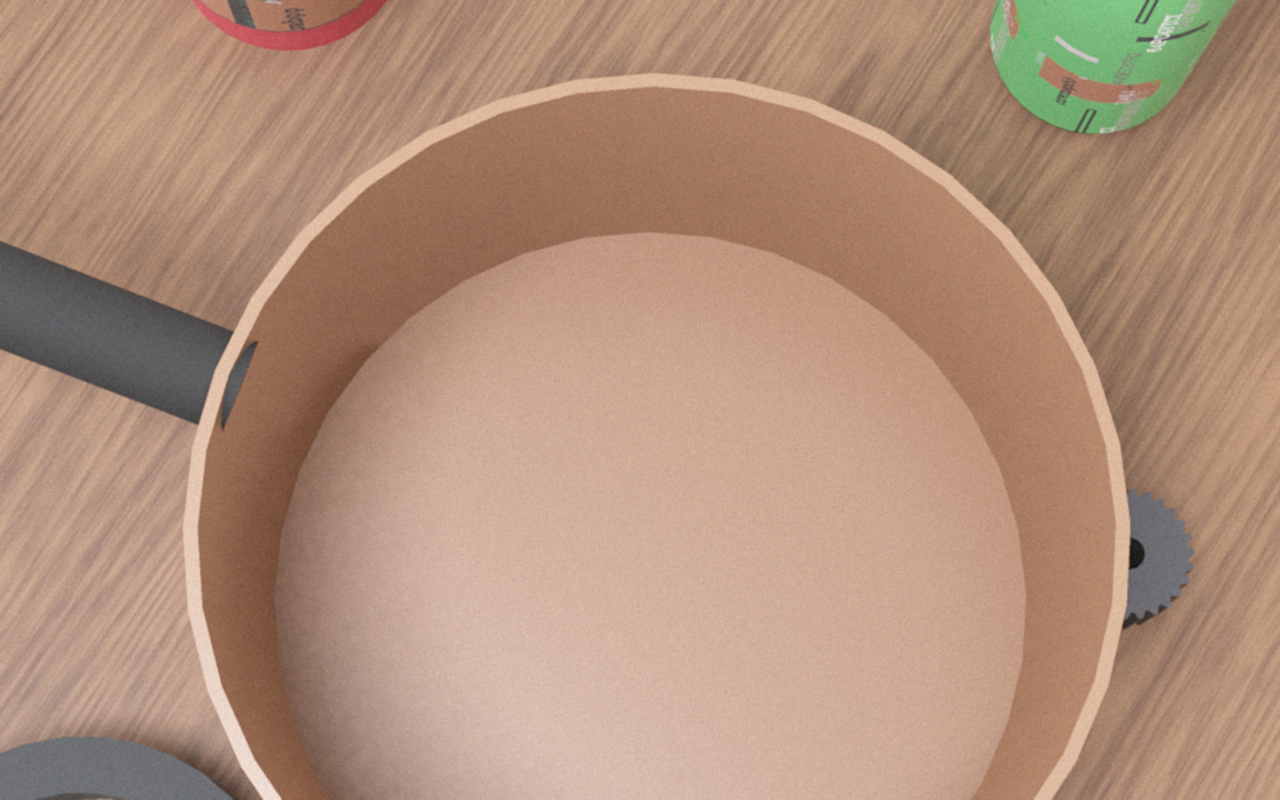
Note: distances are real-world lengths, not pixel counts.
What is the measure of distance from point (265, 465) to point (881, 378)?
16.0 cm

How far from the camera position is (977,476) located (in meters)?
0.704

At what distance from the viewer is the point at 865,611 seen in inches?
27.44

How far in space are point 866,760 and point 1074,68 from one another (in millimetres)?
177

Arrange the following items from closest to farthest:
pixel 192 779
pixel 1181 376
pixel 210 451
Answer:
pixel 210 451, pixel 192 779, pixel 1181 376

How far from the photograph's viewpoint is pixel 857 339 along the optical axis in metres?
0.711

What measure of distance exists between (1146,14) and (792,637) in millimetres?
177

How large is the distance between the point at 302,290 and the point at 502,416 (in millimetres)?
101

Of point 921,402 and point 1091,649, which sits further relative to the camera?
point 921,402

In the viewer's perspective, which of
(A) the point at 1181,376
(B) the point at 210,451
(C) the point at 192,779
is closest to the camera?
(B) the point at 210,451

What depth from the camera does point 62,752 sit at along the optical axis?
2.192 feet

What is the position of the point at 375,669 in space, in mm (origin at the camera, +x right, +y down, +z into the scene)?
(-66, 67, 693)

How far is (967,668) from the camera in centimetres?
69.4

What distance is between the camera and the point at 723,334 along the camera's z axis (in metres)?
0.711

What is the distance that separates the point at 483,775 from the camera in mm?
688

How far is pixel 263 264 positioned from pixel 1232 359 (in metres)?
0.250

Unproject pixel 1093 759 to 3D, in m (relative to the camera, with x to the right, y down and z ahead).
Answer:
(0.113, 0.090, 0.694)

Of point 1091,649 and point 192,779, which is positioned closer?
point 1091,649

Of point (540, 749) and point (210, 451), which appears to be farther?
point (540, 749)

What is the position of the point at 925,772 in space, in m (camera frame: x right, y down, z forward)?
(0.071, 0.092, 0.689)

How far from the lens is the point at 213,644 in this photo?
1.923 ft

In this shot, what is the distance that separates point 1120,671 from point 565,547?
5.61 inches

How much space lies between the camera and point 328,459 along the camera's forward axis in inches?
27.70
